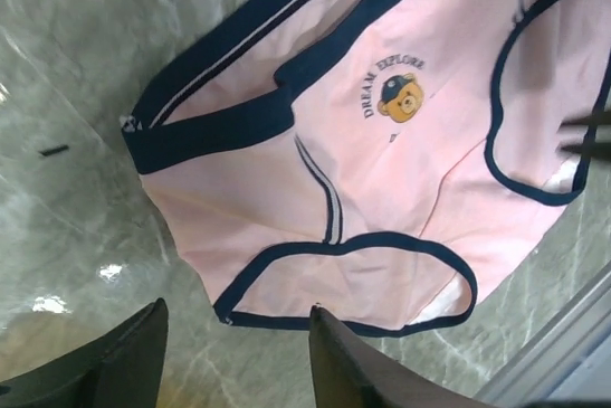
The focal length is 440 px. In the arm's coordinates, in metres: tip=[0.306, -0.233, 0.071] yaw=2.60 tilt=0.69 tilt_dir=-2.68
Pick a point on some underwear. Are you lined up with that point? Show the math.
Underwear: at (347, 152)
Spot straight below the gripper: (197, 269)
Offset right in the picture ≈ 0.080 m
Offset up in the picture ≈ 0.048 m
Picture right, in the arm's axes = (cos(yaw), sin(yaw)) = (cos(2.60), sin(2.60)) = (-0.857, 0.516)
Picture up, in the arm's axes = (-sin(yaw), cos(yaw)) = (-0.516, -0.857)
Move = offset right * picture right + offset up * picture up = 0.080 * (-0.857, 0.516) + 0.048 * (-0.516, -0.857) = (-0.093, 0.000) m
New position = tip + move = (0.306, -0.233) + (-0.093, 0.000) = (0.213, -0.233) m
Length of the move = sqrt((-0.093)^2 + 0.000^2) = 0.093 m
Lined up (within 0.02 m)? 0.093 >= 0.02, so no
